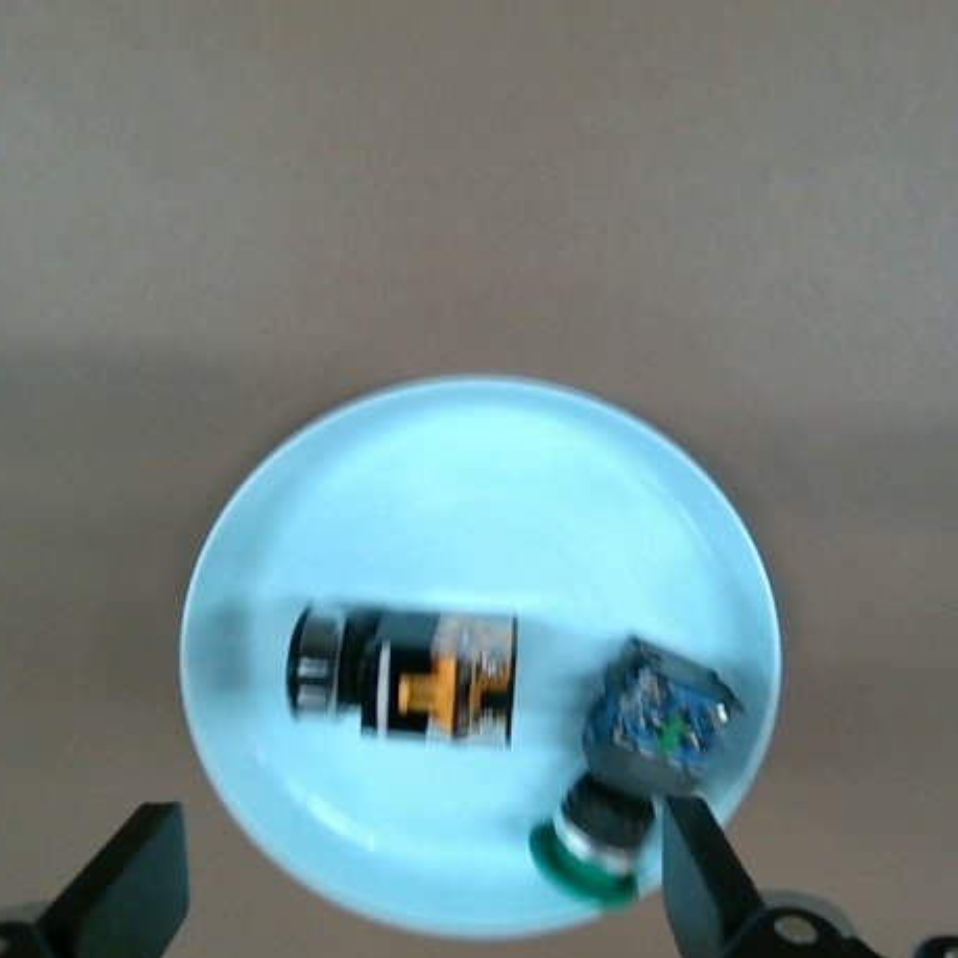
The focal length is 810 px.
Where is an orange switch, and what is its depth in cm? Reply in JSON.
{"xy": [412, 685], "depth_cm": 23.2}
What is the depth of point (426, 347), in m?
0.245
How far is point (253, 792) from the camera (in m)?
0.268
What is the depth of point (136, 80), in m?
0.229
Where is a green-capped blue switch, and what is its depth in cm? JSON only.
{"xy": [639, 754], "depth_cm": 24.3}
